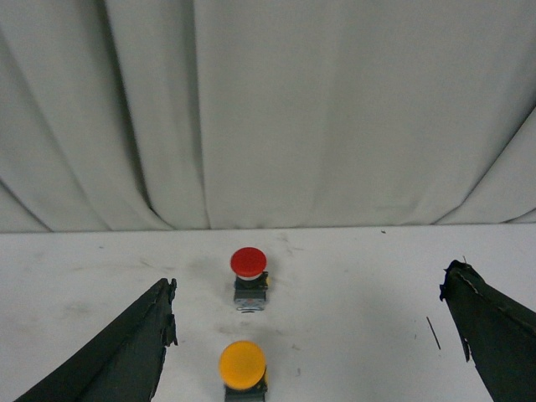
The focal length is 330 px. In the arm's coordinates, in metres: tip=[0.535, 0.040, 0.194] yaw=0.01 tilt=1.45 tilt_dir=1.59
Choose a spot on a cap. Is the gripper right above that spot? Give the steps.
Cap: pixel (248, 261)
Where the gripper would land: below the image
Error right in the image: about -0.031 m
Error up in the image: about 0.175 m
Image right, in the arm's axes = (cos(yaw), sin(yaw)) = (cos(0.01), sin(0.01)) = (1.000, 0.010)
Image up, in the arm's axes = (-sin(yaw), cos(yaw)) = (-0.010, 1.000)
Move = error right * image right + error up * image up = -0.031 * (1.000, 0.010) + 0.175 * (-0.010, 1.000) = (-0.033, 0.175) m
New position = tip + move = (0.535, 0.040) + (-0.033, 0.175) = (0.502, 0.215) m
Distance to move = sqrt((-0.033)^2 + 0.175^2) = 0.178 m
Lined up (within 0.02 m)? 0.178 >= 0.02, so no
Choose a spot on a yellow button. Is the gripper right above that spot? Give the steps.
Yellow button: pixel (243, 360)
Where the gripper would land: below the image
Error right in the image: about -0.029 m
Error up in the image: about 0.072 m
Image right, in the arm's axes = (cos(yaw), sin(yaw)) = (cos(0.01), sin(0.01)) = (1.000, 0.010)
Image up, in the arm's axes = (-sin(yaw), cos(yaw)) = (-0.010, 1.000)
Move = error right * image right + error up * image up = -0.029 * (1.000, 0.010) + 0.072 * (-0.010, 1.000) = (-0.030, 0.072) m
New position = tip + move = (0.535, 0.040) + (-0.030, 0.072) = (0.505, 0.112) m
Distance to move = sqrt((-0.030)^2 + 0.072^2) = 0.078 m
Lined up (within 0.02 m)? 0.078 >= 0.02, so no
